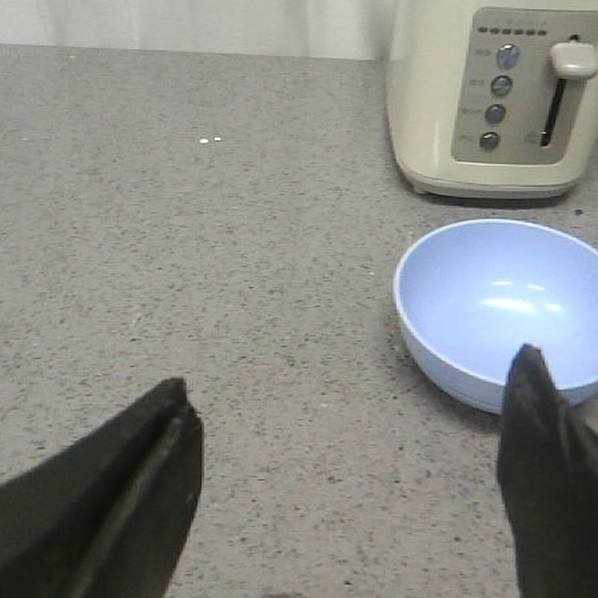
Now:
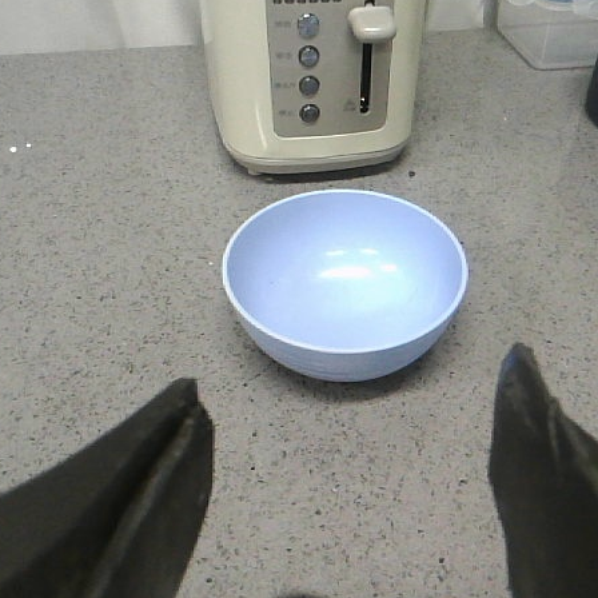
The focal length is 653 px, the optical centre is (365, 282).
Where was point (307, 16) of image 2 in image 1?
[508, 47]
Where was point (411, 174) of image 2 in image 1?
[578, 212]
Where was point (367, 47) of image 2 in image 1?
[562, 82]
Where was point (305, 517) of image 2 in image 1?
[444, 540]
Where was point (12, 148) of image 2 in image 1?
[203, 140]
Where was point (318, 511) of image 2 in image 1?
[457, 538]
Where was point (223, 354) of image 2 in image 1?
[377, 364]
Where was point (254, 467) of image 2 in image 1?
[398, 481]
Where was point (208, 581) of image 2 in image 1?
[347, 583]
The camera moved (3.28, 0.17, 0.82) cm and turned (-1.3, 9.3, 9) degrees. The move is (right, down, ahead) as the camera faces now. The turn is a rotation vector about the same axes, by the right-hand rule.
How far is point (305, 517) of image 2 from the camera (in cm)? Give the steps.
In image 1: (444, 540)
Lens distortion: small
Corrected for the turn = (444, 540) rotated by (1.3, -9.3, -9) degrees = (375, 513)
Shift in x = 375 - 305 = 70 px
Pixels from centre = 375 - 365 = 10 px
Depth = (focal length * move right - pixels from centre * move ahead) / shift = (653 * 3.28 - 10 * 0.82) / 70 = (2141.84 - 8.2) / 70 = 2133.64 / 70 = 30.5 cm
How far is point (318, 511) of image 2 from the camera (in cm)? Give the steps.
In image 1: (457, 538)
Lens distortion: small
Corrected for the turn = (457, 538) rotated by (1.3, -9.3, -9) degrees = (387, 509)
Shift in x = 387 - 318 = 69 px
Pixels from centre = 387 - 365 = 22 px
Depth = (focal length * move right - pixels from centre * move ahead) / shift = (653 * 3.28 - 22 * 0.82) / 69 = (2141.84 - 18.04) / 69 = 2123.8 / 69 = 30.8 cm
